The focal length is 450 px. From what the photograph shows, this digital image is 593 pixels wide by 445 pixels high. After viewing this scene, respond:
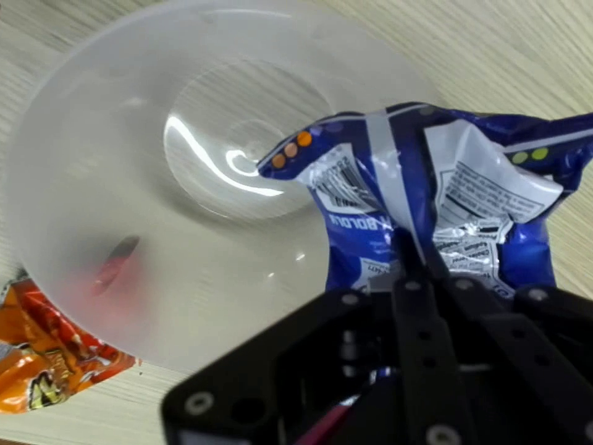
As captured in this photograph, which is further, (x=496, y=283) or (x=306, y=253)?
(x=306, y=253)

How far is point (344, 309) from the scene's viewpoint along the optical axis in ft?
0.381

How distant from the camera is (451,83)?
265mm

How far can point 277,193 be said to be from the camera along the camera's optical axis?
0.980 feet

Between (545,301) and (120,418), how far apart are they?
411 mm

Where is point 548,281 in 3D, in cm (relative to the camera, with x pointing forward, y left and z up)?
(14.6, -8.4, -2.0)

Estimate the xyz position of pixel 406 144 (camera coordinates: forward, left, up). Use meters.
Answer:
(0.137, -0.034, 0.024)

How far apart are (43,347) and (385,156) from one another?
24.5cm

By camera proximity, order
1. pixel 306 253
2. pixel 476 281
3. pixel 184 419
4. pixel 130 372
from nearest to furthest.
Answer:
pixel 184 419, pixel 476 281, pixel 306 253, pixel 130 372

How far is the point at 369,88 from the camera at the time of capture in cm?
26.4

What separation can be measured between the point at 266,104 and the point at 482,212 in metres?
0.159

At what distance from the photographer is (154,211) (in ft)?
0.944

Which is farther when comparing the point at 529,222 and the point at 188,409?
the point at 529,222

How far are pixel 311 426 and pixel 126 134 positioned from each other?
0.200 m

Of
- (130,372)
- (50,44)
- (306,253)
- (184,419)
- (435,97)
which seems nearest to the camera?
(184,419)

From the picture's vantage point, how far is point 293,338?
105mm

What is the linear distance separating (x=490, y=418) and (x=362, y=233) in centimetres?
7.7

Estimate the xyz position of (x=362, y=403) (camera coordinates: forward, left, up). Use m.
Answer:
(0.089, -0.013, -0.036)

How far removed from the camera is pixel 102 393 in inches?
15.86

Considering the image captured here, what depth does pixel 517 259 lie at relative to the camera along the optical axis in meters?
0.145

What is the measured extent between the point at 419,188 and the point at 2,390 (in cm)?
28.6

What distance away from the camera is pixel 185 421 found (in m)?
0.084

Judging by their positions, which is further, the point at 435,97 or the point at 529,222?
the point at 435,97
